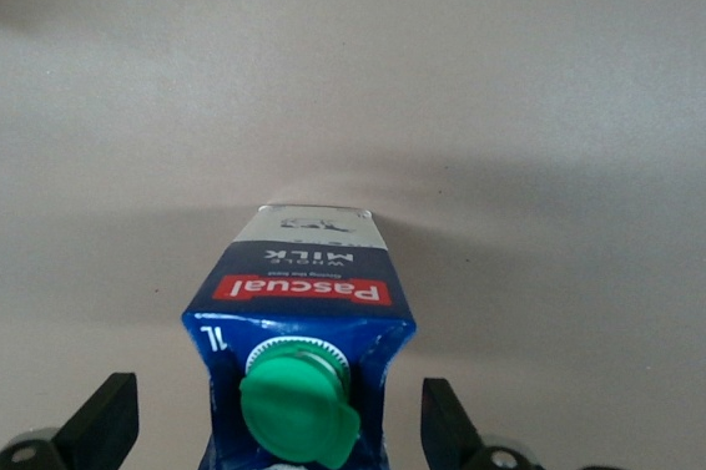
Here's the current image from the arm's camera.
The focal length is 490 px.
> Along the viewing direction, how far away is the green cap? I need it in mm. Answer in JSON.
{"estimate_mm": 129}
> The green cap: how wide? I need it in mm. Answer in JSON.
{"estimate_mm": 35}
